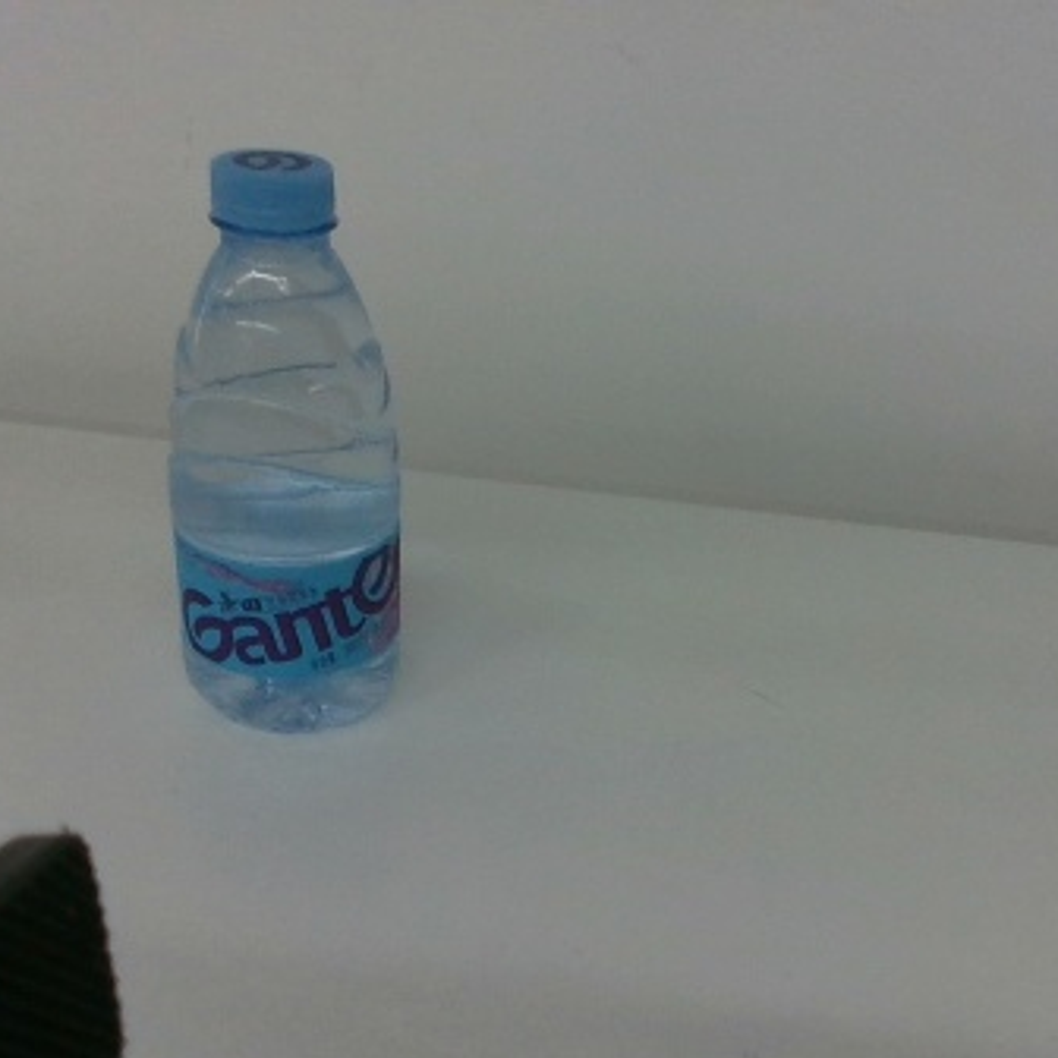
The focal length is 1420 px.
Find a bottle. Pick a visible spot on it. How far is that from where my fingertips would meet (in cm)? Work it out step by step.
Where the fingertips would meet: at (679, 958), depth ≈ 11.9 cm
Bottle: at (281, 379), depth ≈ 37.9 cm
Ahead = object depth − fingertip depth = 37.9 − 11.9 = 26.0 cm
Right of the fingertips ≈ -9.0 cm
Down from the fingertips ≈ -8.4 cm
Distance = √(ahead² + right² + down²) = √(26.0² + (-9.0)² + (-8.4)²) = 28.8 cm
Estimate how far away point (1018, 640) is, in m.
0.530
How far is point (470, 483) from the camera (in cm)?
60.6
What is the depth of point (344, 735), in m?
0.437
